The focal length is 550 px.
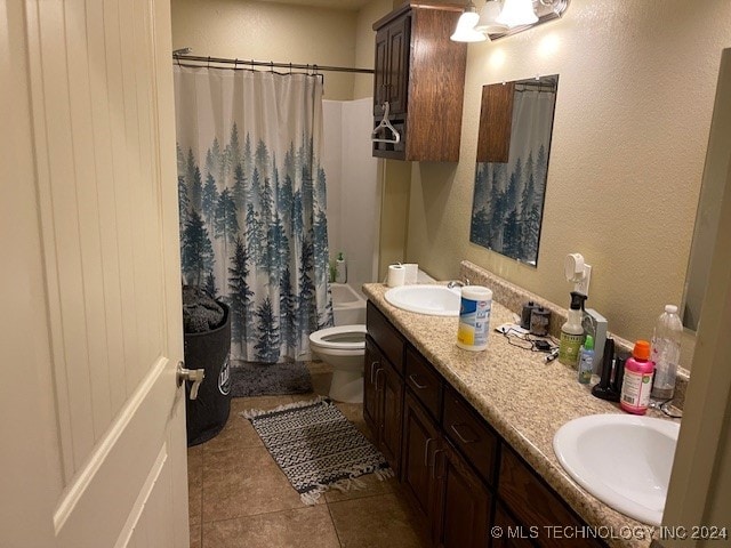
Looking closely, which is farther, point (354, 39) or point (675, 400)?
point (354, 39)

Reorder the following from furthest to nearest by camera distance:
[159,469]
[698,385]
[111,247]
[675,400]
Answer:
1. [675,400]
2. [159,469]
3. [111,247]
4. [698,385]

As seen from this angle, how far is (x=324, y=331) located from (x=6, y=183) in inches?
112

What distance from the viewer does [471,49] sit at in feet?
8.66

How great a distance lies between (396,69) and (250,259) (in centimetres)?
149

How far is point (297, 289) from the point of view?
3.65 m

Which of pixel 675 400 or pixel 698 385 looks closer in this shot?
pixel 698 385

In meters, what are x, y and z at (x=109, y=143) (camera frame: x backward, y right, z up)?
(-0.85, -0.40, 0.20)

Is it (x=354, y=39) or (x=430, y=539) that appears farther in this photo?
(x=354, y=39)

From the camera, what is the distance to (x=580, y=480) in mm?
1140

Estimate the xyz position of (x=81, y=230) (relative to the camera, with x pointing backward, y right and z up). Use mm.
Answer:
(-748, -385, 60)

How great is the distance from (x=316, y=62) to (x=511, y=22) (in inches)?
98.3

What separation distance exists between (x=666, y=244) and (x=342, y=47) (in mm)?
3345

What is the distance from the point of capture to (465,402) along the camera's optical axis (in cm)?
166

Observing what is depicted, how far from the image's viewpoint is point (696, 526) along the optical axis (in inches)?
22.0

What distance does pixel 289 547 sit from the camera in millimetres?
2131

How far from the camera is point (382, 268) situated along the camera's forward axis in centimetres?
361

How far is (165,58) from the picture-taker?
3.80 feet

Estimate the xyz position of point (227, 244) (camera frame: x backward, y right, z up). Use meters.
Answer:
(-3.47, -0.86, 0.18)

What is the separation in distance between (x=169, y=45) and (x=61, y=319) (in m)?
0.73

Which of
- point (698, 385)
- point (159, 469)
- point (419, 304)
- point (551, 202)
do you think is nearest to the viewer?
point (698, 385)

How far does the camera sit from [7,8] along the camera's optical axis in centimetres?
55

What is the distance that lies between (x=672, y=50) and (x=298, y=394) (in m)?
2.61
